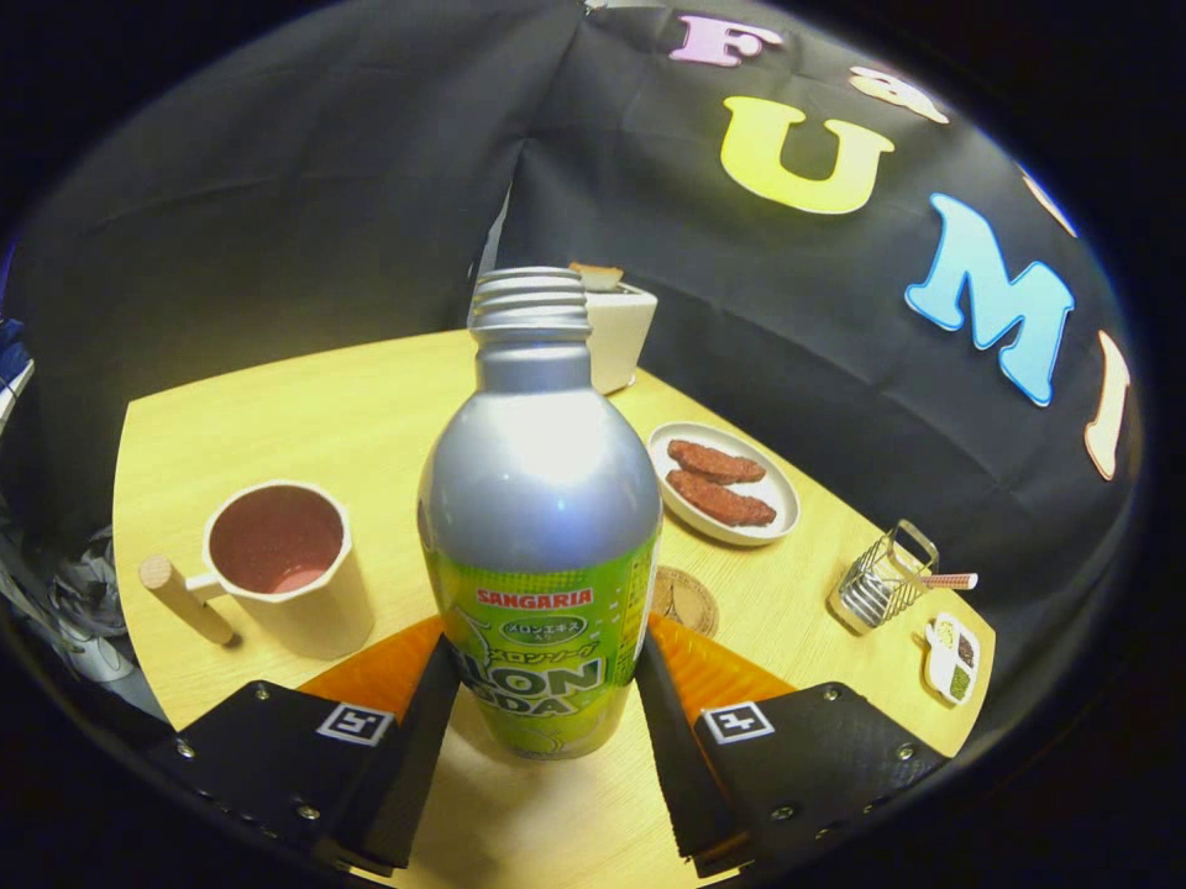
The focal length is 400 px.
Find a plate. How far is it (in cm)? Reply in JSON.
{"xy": [770, 489], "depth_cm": 41.8}
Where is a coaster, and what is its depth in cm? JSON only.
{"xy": [682, 600], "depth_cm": 25.7}
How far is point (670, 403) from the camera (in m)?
0.607
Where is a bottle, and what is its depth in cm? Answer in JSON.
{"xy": [540, 508], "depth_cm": 7.9}
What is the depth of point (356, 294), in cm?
74.2
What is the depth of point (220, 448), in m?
0.378
